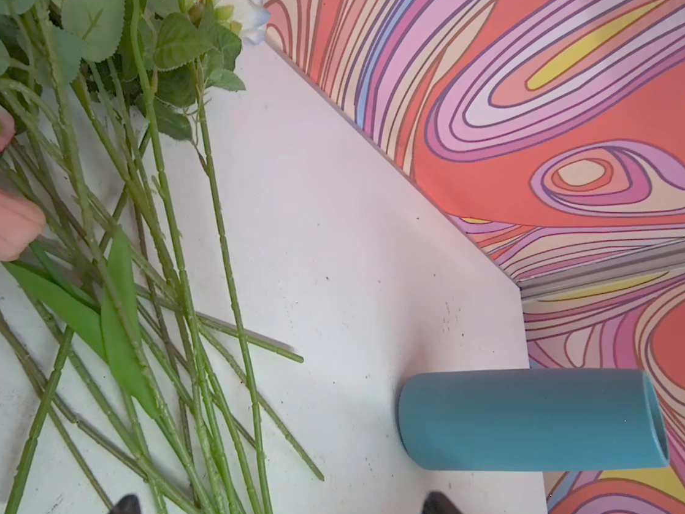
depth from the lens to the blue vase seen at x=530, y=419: 386 millimetres
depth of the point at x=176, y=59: 260 millimetres
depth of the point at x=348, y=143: 540 millimetres
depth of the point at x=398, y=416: 457 millimetres
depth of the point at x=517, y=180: 700 millimetres
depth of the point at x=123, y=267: 212 millimetres
